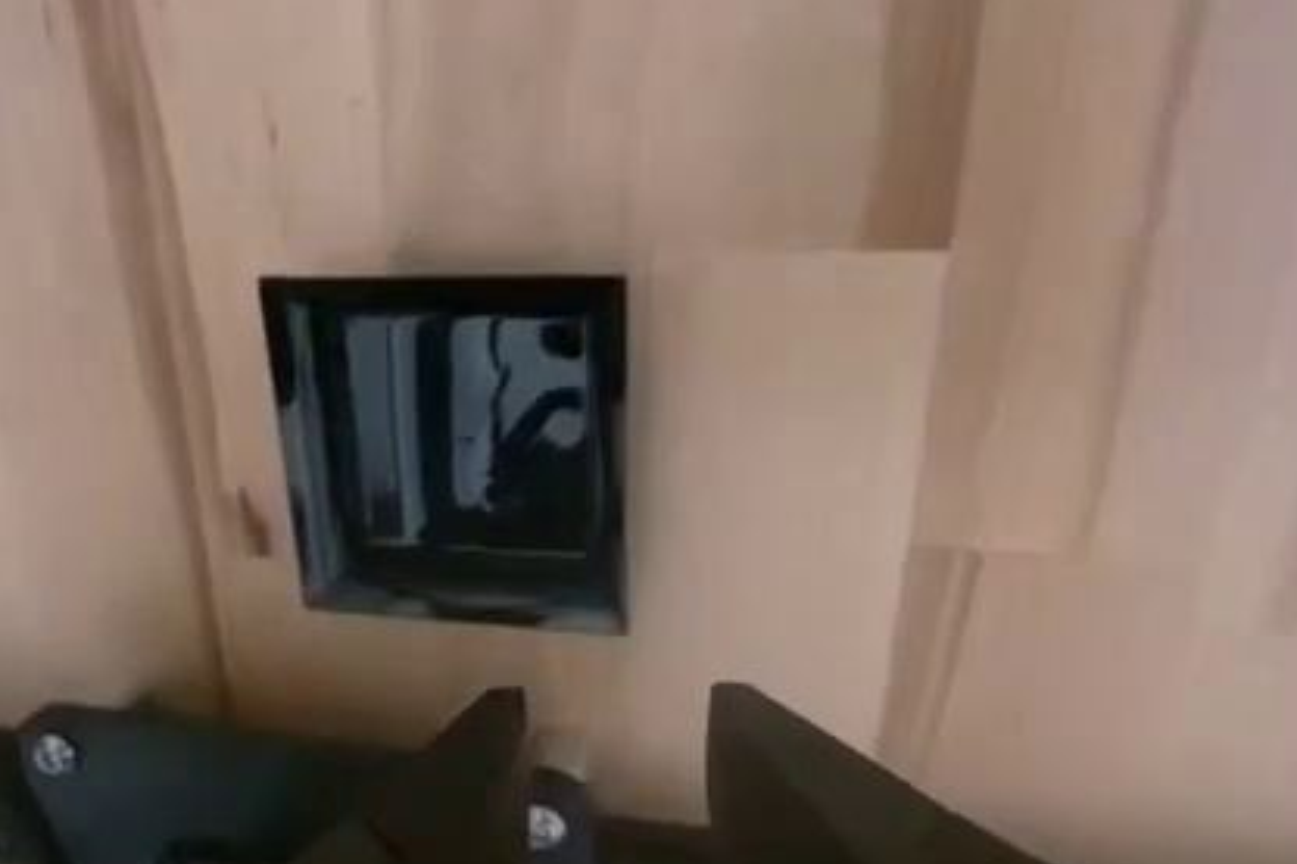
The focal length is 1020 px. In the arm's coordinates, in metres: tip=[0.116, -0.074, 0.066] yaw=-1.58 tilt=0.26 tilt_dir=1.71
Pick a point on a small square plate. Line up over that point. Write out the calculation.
Small square plate: at (447, 450)
Going straight down, the gripper lands at: (701, 492)
Error right in the image: about -0.042 m
Error up in the image: about 0.010 m
Image right, in the arm's axes = (cos(yaw), sin(yaw)) = (cos(-1.58), sin(-1.58)) = (-0.009, -1.000)
Image up, in the arm's axes = (-sin(yaw), cos(yaw)) = (1.000, -0.009)
Move = error right * image right + error up * image up = -0.042 * (-0.009, -1.000) + 0.010 * (1.000, -0.009) = (0.010, 0.042) m
Target = tip + move = (0.116, -0.074) + (0.010, 0.042) = (0.126, -0.032) m
Length of the move = sqrt(0.010^2 + 0.042^2) = 0.043 m
Lined up to begin with (within 0.02 m)? 0.043 >= 0.02, so no
